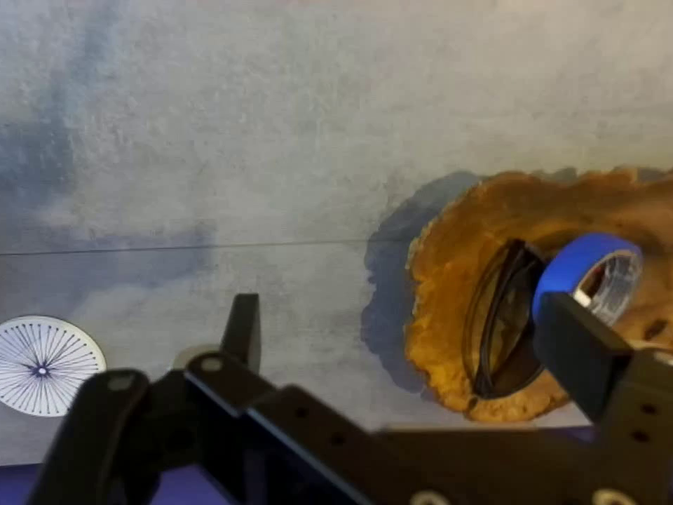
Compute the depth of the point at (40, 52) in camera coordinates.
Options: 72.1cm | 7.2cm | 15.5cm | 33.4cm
33.4cm
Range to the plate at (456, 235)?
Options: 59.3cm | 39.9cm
39.9cm
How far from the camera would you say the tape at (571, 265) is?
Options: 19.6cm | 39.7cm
39.7cm
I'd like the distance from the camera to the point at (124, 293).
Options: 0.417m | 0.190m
0.417m
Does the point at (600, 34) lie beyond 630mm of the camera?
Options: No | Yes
No
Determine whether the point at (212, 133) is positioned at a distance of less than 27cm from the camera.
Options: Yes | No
No
